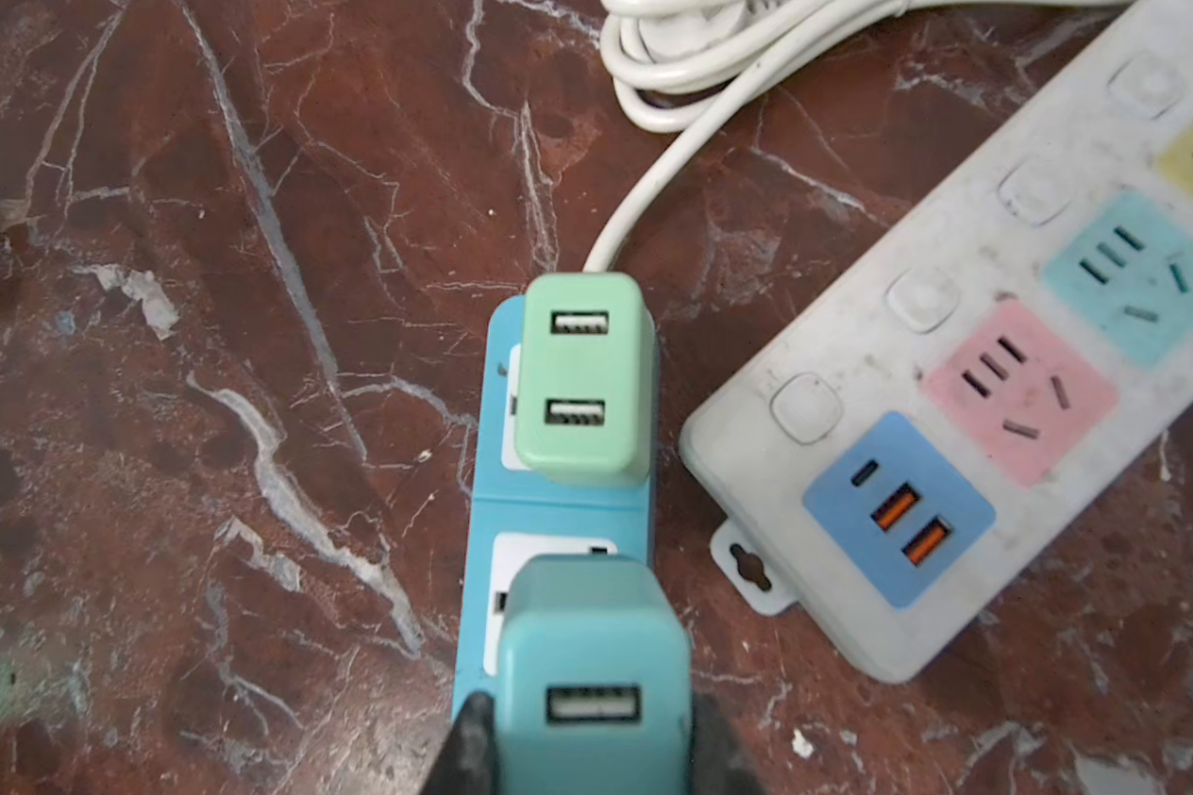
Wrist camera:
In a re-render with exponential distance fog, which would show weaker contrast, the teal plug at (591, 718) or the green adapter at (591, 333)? The green adapter
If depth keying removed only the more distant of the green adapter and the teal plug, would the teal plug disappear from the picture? No
